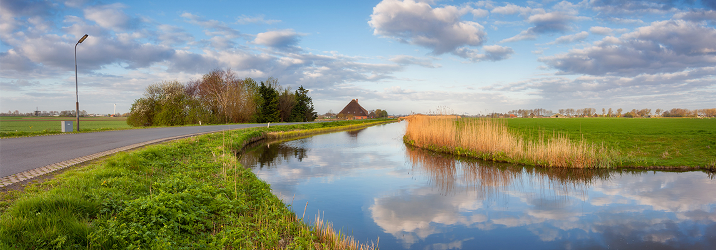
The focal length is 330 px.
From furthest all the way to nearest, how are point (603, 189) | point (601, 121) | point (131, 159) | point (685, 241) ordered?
point (601, 121) → point (603, 189) → point (131, 159) → point (685, 241)

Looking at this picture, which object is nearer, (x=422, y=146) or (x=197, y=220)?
(x=197, y=220)

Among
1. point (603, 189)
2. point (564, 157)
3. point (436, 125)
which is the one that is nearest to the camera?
point (603, 189)

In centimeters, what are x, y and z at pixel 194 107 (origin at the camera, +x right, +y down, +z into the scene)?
(-1836, -193, 3675)

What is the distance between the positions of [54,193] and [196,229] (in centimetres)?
193

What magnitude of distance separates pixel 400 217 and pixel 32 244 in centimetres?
590

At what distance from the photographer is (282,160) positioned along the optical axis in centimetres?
1498

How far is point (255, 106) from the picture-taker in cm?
4559

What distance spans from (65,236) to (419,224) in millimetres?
5614

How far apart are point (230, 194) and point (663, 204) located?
10410 millimetres

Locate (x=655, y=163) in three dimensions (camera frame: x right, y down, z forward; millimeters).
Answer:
(11272, 1456, 12375)

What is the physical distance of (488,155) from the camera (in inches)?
568

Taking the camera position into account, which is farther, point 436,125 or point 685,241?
point 436,125

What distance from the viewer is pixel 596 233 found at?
21.2 feet

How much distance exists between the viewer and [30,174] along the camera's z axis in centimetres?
629

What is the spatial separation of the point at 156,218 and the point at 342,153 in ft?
45.0

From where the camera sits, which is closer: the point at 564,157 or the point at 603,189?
the point at 603,189

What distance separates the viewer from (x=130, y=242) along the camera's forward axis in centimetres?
385

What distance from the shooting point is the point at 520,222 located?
7.03 metres

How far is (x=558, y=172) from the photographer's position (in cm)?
1182

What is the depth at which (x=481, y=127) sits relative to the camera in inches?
628

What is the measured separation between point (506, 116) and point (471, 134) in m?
2.78

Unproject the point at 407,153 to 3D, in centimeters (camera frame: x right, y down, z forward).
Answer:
(269, 155, 1778)
